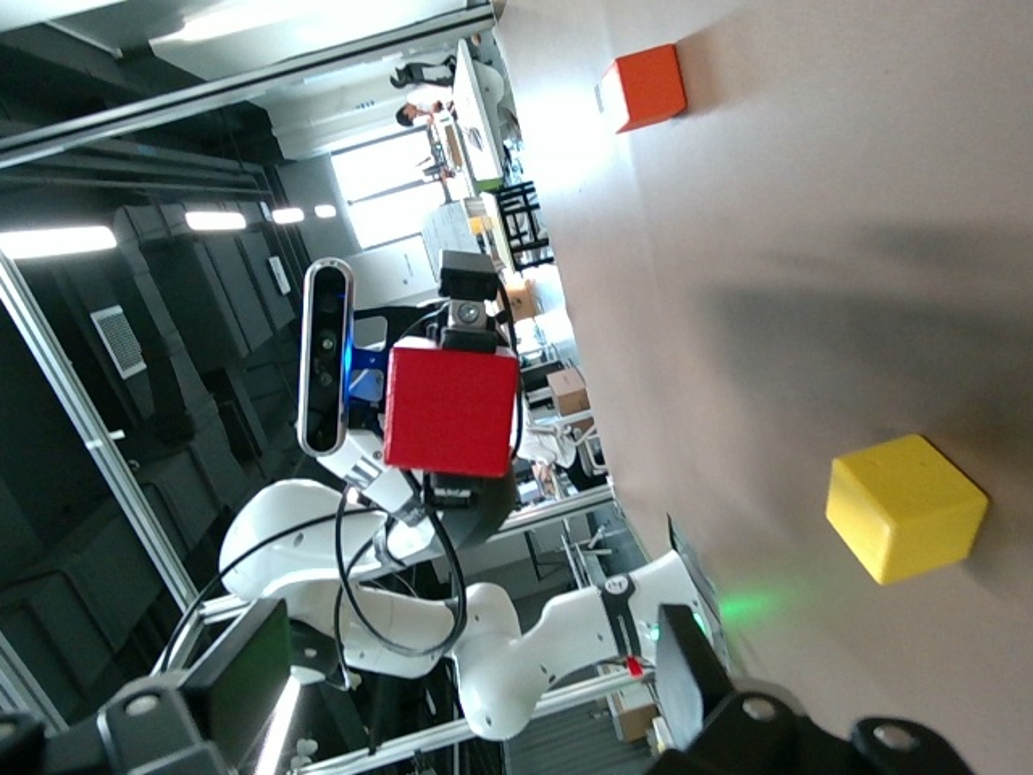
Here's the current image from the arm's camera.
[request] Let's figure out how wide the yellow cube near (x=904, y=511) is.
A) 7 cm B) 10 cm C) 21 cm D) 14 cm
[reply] A)
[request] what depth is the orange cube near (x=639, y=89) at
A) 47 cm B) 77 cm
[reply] A)
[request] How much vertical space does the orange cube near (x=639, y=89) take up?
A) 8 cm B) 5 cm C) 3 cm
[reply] B)
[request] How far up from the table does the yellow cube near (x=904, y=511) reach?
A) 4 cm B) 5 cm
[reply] B)
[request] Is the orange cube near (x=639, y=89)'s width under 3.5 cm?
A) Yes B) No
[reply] B)
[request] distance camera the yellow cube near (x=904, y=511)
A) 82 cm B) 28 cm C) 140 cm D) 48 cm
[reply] B)
